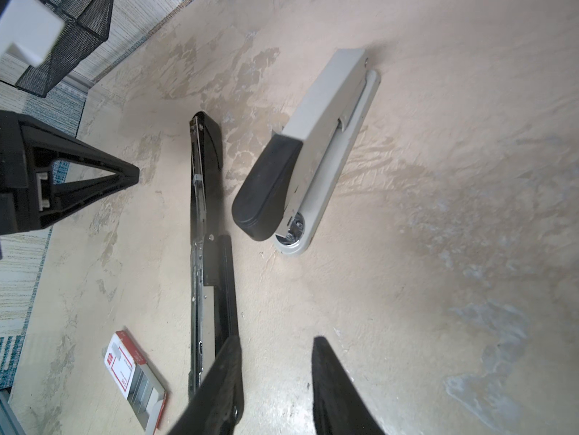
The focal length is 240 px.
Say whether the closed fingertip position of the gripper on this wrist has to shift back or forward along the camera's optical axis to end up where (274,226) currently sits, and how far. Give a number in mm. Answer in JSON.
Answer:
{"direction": "forward", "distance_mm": 66}

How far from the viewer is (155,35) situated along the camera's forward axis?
0.46 m

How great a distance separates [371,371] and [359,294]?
4.4cm

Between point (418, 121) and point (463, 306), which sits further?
point (418, 121)

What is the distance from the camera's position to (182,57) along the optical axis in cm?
37.7

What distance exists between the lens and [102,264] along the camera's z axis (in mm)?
381

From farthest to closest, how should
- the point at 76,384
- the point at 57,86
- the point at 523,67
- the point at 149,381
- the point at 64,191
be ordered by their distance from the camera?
the point at 57,86 → the point at 76,384 → the point at 149,381 → the point at 64,191 → the point at 523,67

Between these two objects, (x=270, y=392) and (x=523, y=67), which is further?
(x=270, y=392)

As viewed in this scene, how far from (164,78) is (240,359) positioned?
1.477ft

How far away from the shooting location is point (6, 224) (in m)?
0.14

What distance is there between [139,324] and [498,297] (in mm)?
353

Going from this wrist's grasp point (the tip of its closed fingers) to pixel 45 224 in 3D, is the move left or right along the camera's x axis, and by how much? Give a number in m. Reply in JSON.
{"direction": "left", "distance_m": 0.171}

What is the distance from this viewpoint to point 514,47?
0.16m

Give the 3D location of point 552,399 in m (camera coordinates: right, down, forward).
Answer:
(0.123, 0.079, 0.122)

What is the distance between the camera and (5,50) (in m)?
0.12

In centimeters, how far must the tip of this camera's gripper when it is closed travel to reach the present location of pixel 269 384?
12.5

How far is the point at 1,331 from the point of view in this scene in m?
0.52

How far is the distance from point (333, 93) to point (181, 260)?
23.0 centimetres

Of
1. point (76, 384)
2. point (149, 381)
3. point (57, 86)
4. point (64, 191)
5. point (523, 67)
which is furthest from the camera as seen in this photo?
point (57, 86)

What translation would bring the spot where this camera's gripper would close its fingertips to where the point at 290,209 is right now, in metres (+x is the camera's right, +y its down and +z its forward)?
(0.007, -0.054, 0.079)

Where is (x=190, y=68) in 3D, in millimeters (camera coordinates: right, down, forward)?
(-150, -210, 356)

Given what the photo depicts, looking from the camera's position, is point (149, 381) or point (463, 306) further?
point (149, 381)

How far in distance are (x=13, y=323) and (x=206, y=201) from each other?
0.68 m

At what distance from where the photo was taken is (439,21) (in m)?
0.18

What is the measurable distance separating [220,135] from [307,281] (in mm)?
192

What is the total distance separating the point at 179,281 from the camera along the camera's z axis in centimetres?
27.5

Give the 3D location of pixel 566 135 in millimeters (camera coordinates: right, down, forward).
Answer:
(146, -41, 137)
